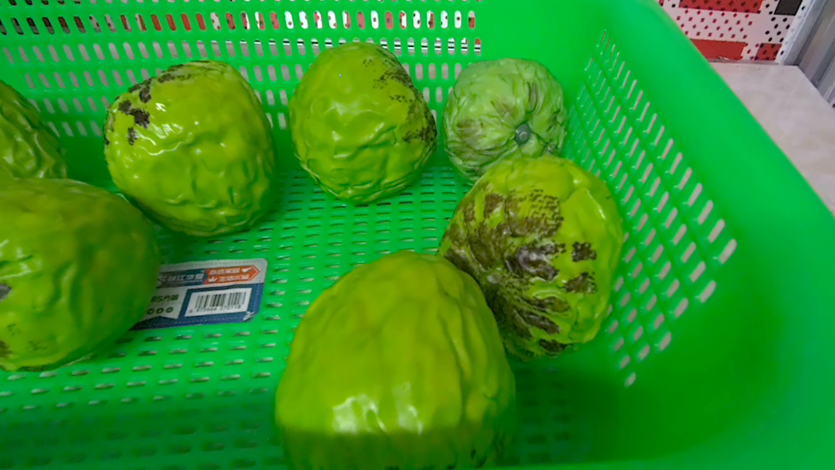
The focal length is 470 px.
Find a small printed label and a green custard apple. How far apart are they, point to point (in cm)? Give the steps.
Small printed label: at (213, 290), depth ≈ 21.0 cm
Green custard apple: at (396, 392), depth ≈ 11.0 cm
Offset across the image ≈ 9.8 cm
Depth offset = 21.0 − 11.0 = 10.0 cm
Distance = √(offset across the image² + depth offset²) = √(9.8² + 10.0²) = 14.0 cm
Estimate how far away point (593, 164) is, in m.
0.200
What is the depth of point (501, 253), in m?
0.154
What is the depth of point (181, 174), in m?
0.191
